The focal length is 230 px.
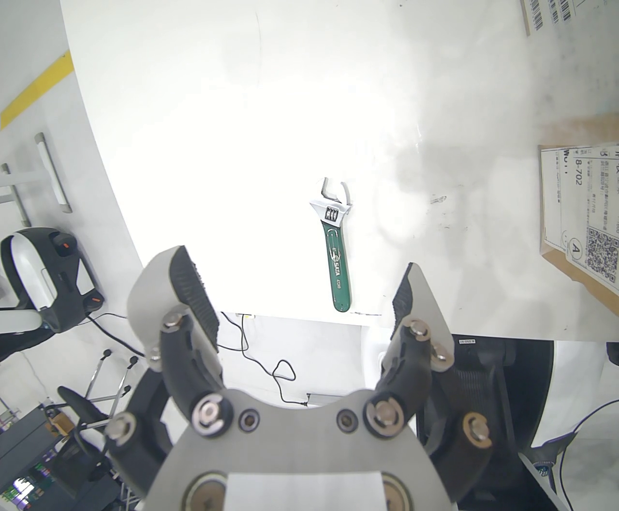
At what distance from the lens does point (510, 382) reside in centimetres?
59.9

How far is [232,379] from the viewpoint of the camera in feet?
4.783

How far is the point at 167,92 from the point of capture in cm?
24.7

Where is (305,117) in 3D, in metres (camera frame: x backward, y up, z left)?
(-0.215, 0.133, -0.004)

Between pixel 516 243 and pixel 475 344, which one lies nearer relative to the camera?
pixel 516 243

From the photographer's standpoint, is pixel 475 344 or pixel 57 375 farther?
pixel 57 375

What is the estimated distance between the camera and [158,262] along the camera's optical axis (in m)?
0.107

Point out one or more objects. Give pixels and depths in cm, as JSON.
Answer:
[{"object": "green-handled wrench", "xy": [336, 257], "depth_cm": 25.4}]

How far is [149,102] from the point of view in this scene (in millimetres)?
258

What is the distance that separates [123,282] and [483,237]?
1.843 meters

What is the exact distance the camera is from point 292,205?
254mm

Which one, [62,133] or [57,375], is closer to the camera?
[62,133]

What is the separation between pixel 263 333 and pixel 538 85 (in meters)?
1.242

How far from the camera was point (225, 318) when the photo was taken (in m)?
1.256

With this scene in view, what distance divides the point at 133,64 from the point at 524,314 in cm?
50.3

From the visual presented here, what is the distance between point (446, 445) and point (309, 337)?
3.643 feet

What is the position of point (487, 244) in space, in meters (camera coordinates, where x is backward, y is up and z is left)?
(-0.207, 0.013, -0.173)

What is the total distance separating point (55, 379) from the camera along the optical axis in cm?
247.6
